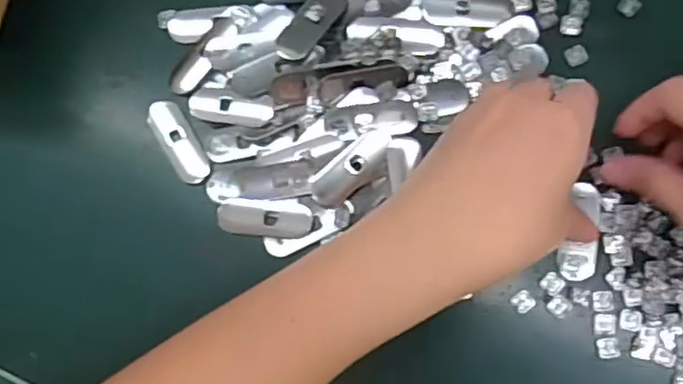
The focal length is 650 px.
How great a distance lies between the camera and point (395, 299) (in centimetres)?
26.5

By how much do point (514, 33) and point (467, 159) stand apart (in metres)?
0.115

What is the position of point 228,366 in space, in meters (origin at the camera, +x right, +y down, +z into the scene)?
(-0.048, 0.075, 0.276)

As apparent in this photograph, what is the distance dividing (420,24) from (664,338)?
7.97 inches

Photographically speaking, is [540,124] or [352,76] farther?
[352,76]

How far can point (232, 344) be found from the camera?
0.911ft

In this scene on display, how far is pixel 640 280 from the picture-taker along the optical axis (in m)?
0.328

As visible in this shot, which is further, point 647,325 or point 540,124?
point 647,325

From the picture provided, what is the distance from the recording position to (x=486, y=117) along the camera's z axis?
10.82 inches

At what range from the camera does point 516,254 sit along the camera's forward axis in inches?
10.27

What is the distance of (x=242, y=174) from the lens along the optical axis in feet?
1.149

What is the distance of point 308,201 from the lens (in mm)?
349

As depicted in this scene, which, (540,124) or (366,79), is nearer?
(540,124)

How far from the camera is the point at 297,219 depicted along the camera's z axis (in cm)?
34.6

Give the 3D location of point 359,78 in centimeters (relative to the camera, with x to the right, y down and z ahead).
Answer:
(0.9, -6.0, 34.6)

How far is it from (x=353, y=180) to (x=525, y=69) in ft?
0.361

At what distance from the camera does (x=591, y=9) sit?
1.151ft

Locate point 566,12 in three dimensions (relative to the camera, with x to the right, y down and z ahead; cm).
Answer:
(12.1, -9.7, 35.2)

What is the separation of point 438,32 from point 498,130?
0.101m

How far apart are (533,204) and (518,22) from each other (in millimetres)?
132

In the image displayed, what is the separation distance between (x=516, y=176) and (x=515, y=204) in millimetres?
12
